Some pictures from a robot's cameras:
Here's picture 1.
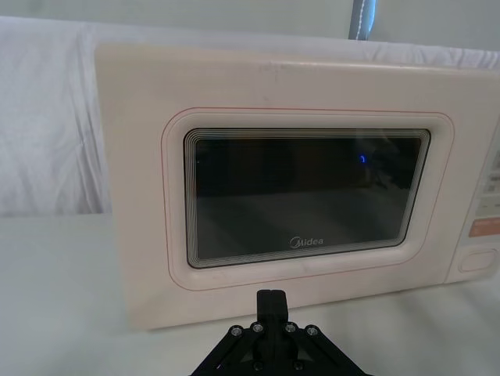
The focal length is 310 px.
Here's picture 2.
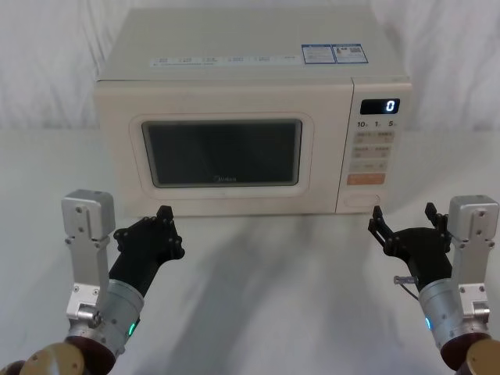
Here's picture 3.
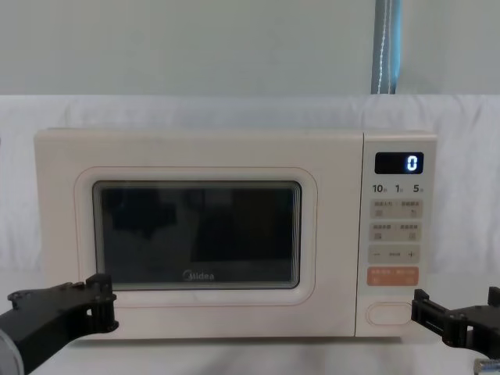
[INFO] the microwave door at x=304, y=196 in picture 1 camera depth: 278 mm
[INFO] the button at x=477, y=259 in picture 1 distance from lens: 366 mm
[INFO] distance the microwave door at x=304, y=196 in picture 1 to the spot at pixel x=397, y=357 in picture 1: 172 mm
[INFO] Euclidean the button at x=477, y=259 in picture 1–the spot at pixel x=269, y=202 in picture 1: 280 mm
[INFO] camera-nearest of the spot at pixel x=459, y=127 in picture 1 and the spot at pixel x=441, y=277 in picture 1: The spot at pixel x=459, y=127 in picture 1
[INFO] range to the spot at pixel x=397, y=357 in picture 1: 282 mm
